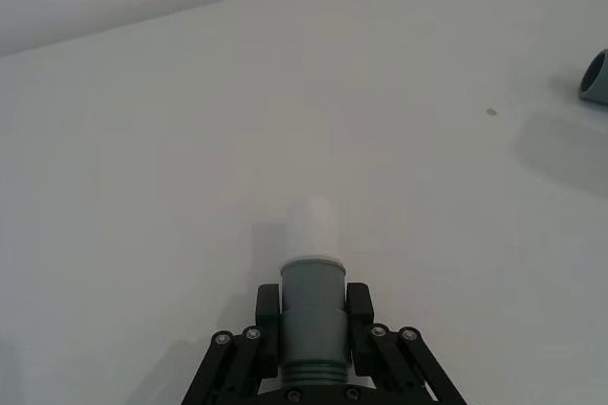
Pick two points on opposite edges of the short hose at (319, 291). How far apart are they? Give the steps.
Real size ≈ 2.4 cm
Edge pixels: (281, 292), (344, 291)
Size in the image = sqrt((344 - 281)^2 + (292 - 291)^2) = 63 px
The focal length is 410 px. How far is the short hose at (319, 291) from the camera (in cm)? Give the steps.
Distance = focal length * real size / size in the image = 410 * 2.4 / 63 = 15.6 cm
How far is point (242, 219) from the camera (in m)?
0.208
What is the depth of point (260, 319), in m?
0.152
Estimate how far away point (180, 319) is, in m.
0.178
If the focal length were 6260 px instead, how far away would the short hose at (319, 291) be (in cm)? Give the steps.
Distance = focal length * real size / size in the image = 6260 * 2.4 / 63 = 238.5 cm
